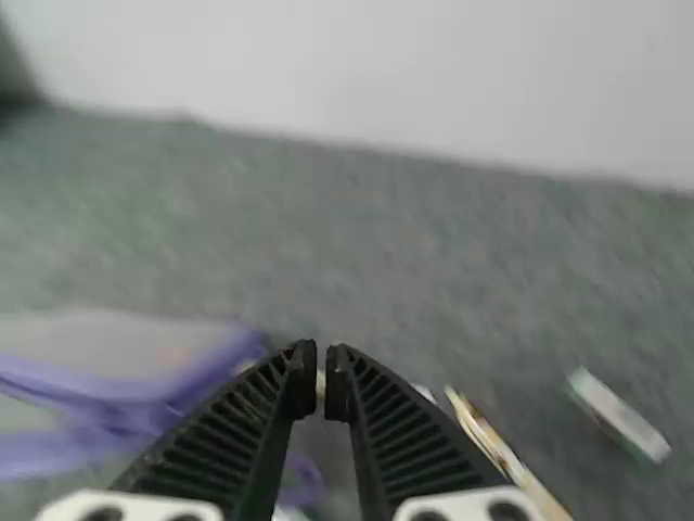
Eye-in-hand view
Operator: What's the z-distance of the point at (243,71) from the camera (millimeters)? No need to be exact.
Robot: 449 millimeters
Operator: Where along the depth axis is the point at (580,228), counting from the camera (millimeters)? No need to be exact.
Robot: 405 millimeters
Operator: Camera distance of the point at (394,30) (millimeters)? No need to be exact.
Robot: 386 millimeters
Operator: From the camera, how far is the point at (522,380) (millimeters)? No need to be exact.
Robot: 327 millimeters
Operator: Give me the depth of the point at (303,264). Give it in millimeters. No need to be exact.
Robot: 390 millimeters
Operator: what is distance of the point at (146,116) to the camera
Give it in millimeters. No need to be exact.
Robot: 514 millimeters
Operator: If you measured straight from the point at (146,116) to the point at (303,264) with a ruler, what would you get (millimeters)? No need to be exact.
Robot: 266 millimeters
